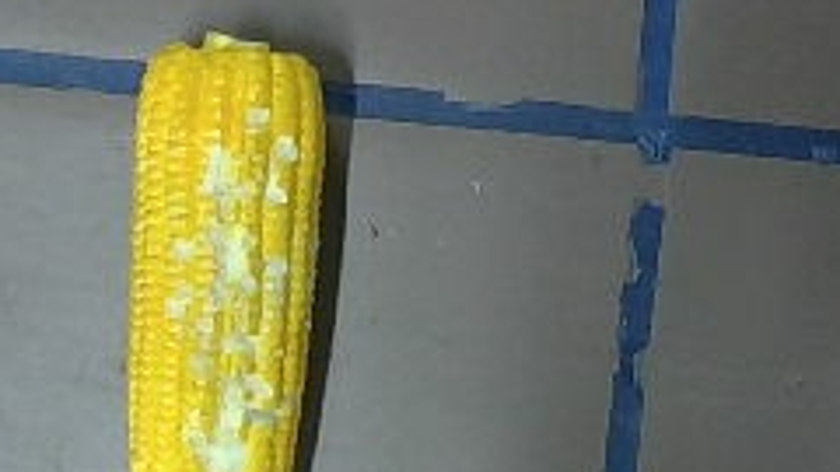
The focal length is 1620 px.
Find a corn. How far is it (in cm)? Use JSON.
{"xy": [225, 110], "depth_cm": 44.1}
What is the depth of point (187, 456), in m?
0.450
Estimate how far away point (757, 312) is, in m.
0.492
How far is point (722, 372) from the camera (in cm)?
49.4
